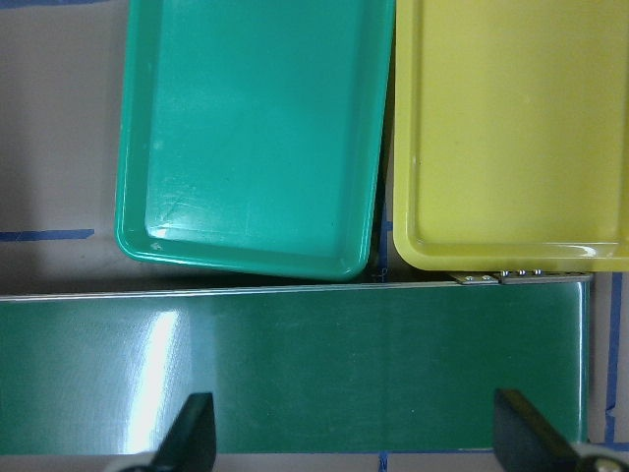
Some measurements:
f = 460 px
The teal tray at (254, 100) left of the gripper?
yep

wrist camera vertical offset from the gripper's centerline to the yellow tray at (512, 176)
Looks like 8.4 centimetres up.

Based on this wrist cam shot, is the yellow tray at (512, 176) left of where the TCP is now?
nope

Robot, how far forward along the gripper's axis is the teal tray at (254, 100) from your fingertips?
31.8 centimetres forward.

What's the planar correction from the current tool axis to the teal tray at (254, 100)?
It's 7.6 centimetres left and 15.9 centimetres up in the gripper's frame.

